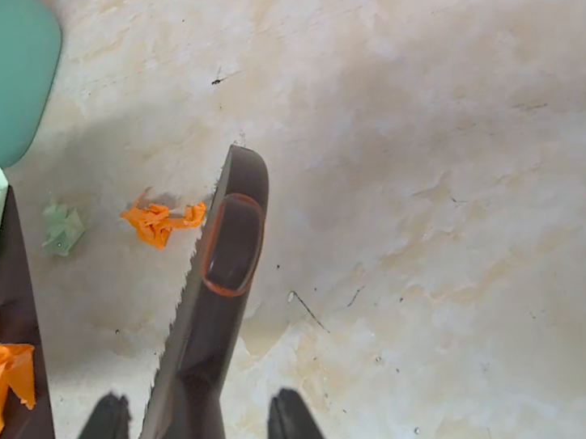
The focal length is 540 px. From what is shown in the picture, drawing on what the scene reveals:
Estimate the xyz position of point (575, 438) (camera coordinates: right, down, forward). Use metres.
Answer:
(0.138, 0.099, 0.334)

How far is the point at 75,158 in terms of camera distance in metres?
0.49

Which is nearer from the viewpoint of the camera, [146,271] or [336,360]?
[336,360]

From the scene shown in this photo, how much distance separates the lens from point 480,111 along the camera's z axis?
383 millimetres

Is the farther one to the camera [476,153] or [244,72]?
[244,72]

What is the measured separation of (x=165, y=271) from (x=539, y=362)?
249 mm

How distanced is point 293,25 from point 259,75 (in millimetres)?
49

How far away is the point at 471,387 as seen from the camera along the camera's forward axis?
0.35 metres

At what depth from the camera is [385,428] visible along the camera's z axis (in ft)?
1.18

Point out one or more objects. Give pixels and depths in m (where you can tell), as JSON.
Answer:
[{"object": "brush", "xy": [216, 254]}, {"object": "small orange wad", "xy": [162, 220], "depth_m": 0.433}, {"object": "small green wad", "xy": [63, 227], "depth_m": 0.471}]

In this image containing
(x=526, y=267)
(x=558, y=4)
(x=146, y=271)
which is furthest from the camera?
(x=146, y=271)

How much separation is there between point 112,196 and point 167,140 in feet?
0.22

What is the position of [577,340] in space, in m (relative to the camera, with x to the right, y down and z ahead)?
(0.147, 0.056, 0.341)

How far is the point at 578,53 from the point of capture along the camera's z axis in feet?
1.22

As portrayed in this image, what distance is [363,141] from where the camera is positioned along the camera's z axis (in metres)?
0.40

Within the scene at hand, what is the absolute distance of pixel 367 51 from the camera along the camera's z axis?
1.371 ft

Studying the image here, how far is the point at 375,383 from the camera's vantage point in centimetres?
36.7

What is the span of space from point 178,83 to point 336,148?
0.16 meters
